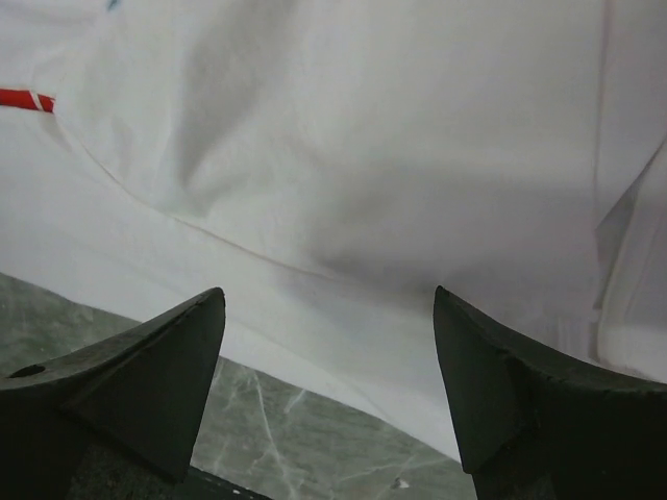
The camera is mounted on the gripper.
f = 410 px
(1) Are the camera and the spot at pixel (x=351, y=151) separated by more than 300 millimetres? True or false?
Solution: False.
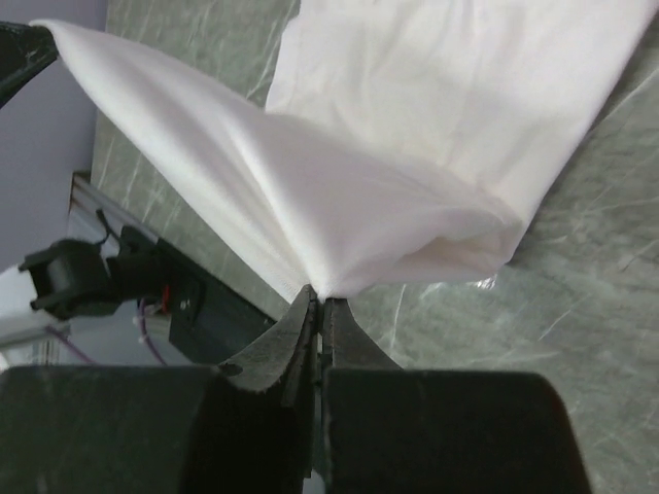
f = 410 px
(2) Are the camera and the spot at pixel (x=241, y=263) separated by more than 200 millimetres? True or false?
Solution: True.
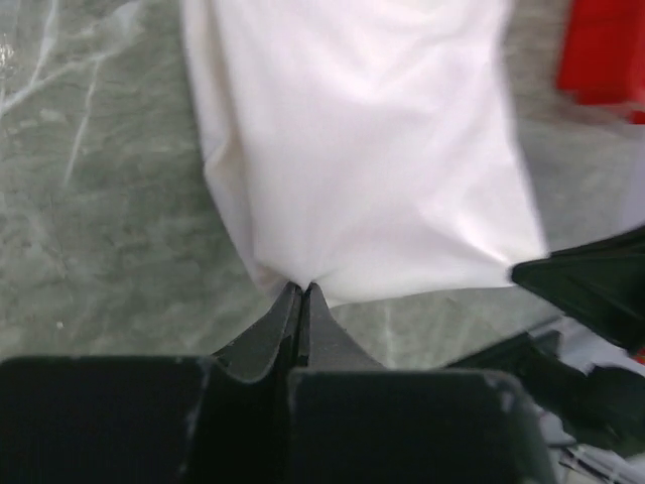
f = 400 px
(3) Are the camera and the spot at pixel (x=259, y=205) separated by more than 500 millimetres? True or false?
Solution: False.
